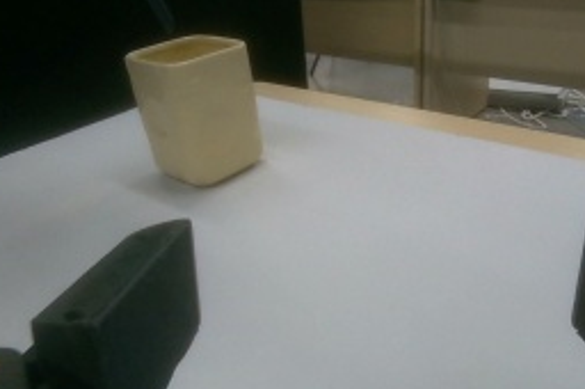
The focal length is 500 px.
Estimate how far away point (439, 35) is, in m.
1.653
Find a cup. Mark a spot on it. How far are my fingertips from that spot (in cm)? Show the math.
Where the fingertips would meet: pixel (378, 251), depth: about 11.2 cm
Cup: pixel (190, 76), depth: about 37.5 cm
Ahead = object depth - fingertip depth = 37.5 - 11.2 = 26.3 cm
Right of the fingertips: about -12.1 cm
Down from the fingertips: about -11.3 cm
Distance = sqrt(ahead^2 + right^2 + down^2) = sqrt(26.3^2 + (-12.1)^2 + (-11.3)^2) = 31.1 cm
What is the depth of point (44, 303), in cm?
30.8
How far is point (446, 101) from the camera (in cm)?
189.5
